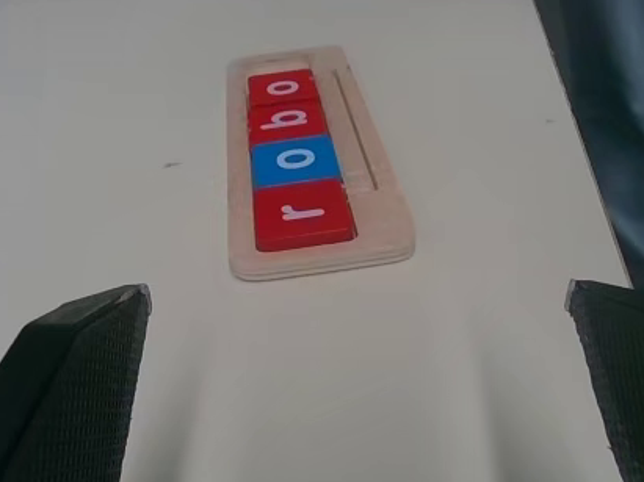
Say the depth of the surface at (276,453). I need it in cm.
15 cm
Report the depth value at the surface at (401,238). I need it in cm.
21 cm
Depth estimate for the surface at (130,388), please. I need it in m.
0.09 m
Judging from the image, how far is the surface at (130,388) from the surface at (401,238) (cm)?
13 cm
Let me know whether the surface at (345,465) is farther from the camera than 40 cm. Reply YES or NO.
NO
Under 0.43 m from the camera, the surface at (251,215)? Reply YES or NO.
YES
